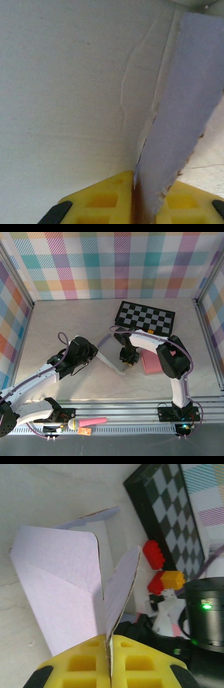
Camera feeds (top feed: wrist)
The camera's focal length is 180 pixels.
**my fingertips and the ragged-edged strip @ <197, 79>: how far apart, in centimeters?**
6.2

